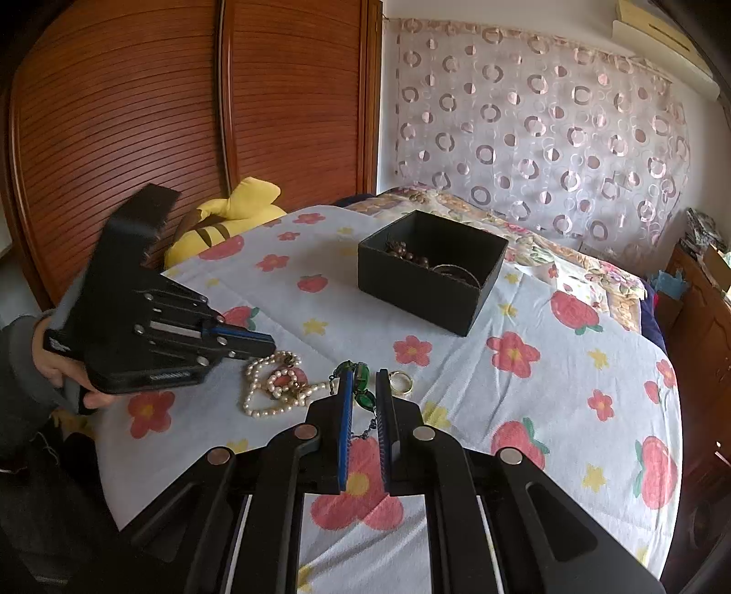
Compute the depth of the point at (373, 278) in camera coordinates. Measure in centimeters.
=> 28.4 cm.
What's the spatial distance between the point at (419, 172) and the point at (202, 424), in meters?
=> 2.293 m.
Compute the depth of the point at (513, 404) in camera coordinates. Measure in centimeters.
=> 19.4 cm.
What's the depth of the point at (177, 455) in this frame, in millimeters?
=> 152 mm.
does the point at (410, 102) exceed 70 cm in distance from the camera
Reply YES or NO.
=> YES.
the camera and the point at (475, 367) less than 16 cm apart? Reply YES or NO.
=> NO.
